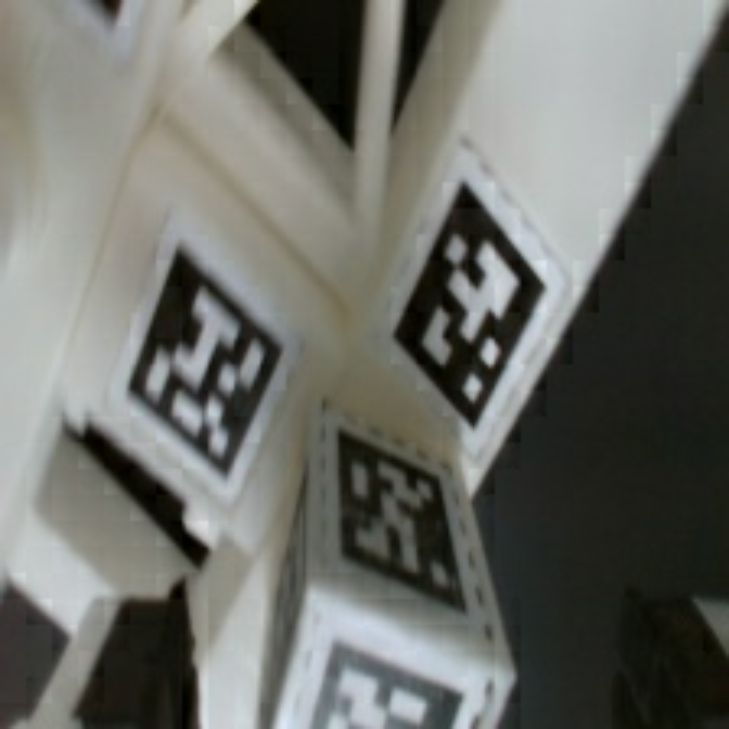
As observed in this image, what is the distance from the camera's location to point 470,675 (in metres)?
0.076

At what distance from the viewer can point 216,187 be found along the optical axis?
91 millimetres

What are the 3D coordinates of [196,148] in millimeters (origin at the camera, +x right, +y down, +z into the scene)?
(-30, -21, 90)

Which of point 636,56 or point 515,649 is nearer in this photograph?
point 636,56

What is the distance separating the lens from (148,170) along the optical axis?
8.4 centimetres

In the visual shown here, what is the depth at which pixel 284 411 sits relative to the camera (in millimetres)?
98

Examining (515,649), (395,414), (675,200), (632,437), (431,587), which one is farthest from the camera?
(515,649)

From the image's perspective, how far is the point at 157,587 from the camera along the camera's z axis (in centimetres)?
20.8

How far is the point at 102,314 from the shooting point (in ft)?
0.293

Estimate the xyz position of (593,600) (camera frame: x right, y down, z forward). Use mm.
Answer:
(104, 63, 241)

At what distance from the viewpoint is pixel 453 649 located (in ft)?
0.247

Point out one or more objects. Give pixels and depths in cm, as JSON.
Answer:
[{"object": "tagged block", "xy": [392, 538], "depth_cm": 8.2}]

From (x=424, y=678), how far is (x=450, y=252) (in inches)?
1.61

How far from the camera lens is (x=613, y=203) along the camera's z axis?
9.2 centimetres

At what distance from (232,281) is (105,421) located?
0.029 metres

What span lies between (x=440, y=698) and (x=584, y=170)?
5.5cm

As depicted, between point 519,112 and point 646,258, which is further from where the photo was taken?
point 646,258

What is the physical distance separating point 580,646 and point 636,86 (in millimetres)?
200
